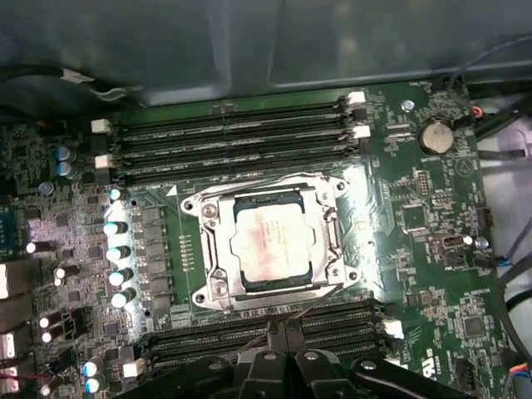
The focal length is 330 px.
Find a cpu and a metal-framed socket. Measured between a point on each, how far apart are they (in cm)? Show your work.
Cpu: at (270, 244), depth ≈ 19.6 cm
Metal-framed socket: at (209, 241), depth ≈ 19.8 cm
Offset in the image plane ≈ 3.7 cm
Depth offset = 19.8 − 19.6 = 0.2 cm
Total distance = √(offset in the image plane² + depth offset²) = √(3.7² + 0.2²) = 3.7 cm
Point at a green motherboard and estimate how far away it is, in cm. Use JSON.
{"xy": [416, 216], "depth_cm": 21.2}
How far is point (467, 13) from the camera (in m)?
0.15
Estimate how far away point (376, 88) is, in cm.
21.5
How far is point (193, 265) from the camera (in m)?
0.20
